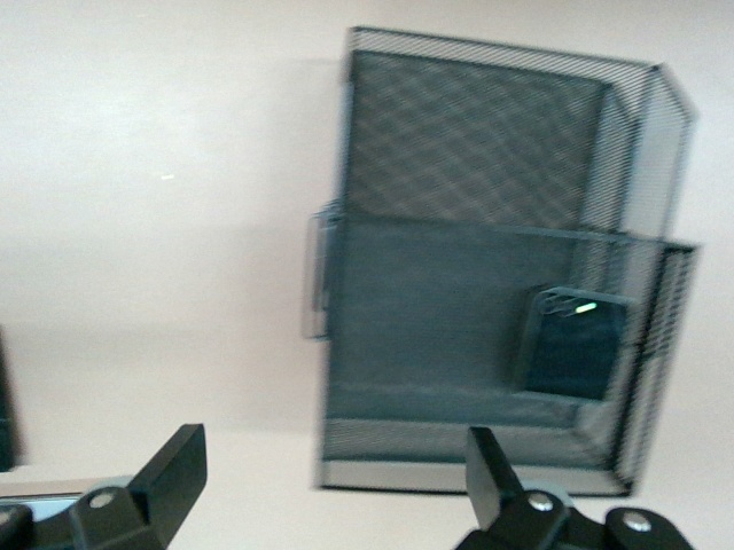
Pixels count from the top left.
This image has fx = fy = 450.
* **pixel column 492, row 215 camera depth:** 43.6 centimeters.
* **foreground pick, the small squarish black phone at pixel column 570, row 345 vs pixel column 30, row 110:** The small squarish black phone at pixel column 570, row 345.
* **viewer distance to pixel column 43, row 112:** 39.2 centimeters.
